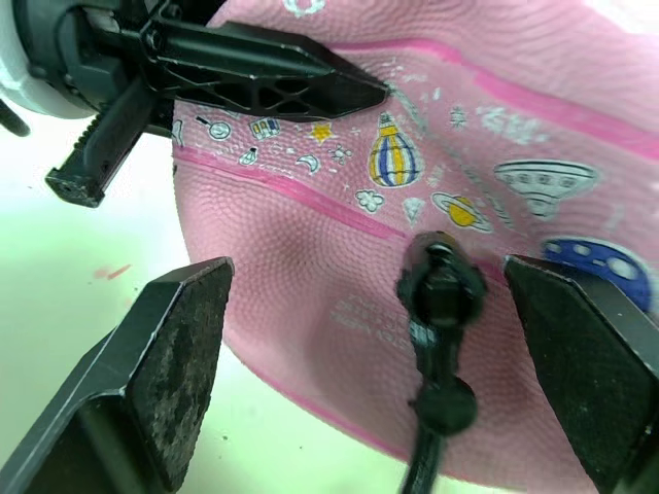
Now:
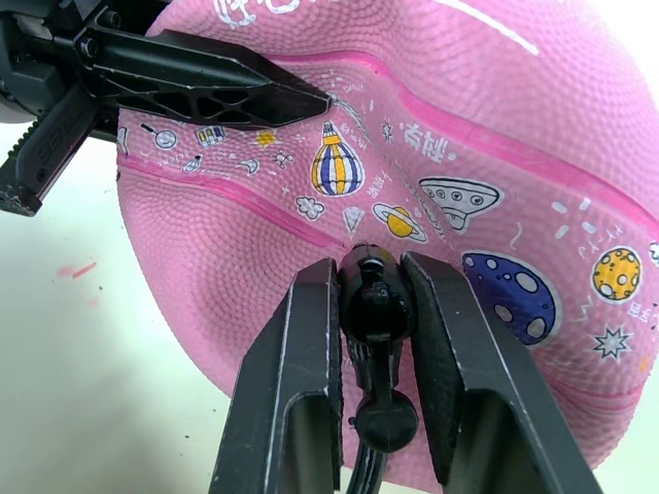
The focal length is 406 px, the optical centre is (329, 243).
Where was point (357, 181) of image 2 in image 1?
[416, 171]
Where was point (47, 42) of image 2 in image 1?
[114, 35]
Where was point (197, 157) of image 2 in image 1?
[252, 150]
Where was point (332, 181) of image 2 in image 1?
[390, 172]
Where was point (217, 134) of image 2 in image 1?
[271, 126]
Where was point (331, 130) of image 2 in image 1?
[387, 120]
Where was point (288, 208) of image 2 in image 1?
[349, 203]
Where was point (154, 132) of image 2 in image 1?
[209, 124]
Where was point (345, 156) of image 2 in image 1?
[403, 147]
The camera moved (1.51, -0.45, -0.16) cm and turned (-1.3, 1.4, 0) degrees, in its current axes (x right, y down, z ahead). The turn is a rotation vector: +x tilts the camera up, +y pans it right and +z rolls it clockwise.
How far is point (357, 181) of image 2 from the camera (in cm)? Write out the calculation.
Match in image 1: (416, 171)
Lens distortion: small
Corrected for the turn = (416, 171) rotated by (1.3, -1.4, 0) degrees = (406, 162)
Disparity in x = 406 - 357 = 49 px
Pixels from centre = 406 - 329 = 77 px
Depth = (focal length * move right - pixels from centre * move ahead) / disparity = (406 * 1.51 - 77 * (-0.16)) / 49 = (613.06 - (-12.32)) / 49 = 625.38 / 49 = 12.8 cm
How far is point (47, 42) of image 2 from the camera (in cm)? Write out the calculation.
Match in image 1: (114, 35)
Lens distortion: small
Corrected for the turn = (114, 35) rotated by (1.3, -1.4, 0) degrees = (98, 20)
Disparity in x = 98 - 47 = 51 px
Pixels from centre = 98 - 329 = -231 px
Depth = (focal length * move right - pixels from centre * move ahead) / disparity = (406 * 1.51 - (-231) * (-0.16)) / 51 = (613.06 - 36.96) / 51 = 576.1 / 51 = 11.3 cm
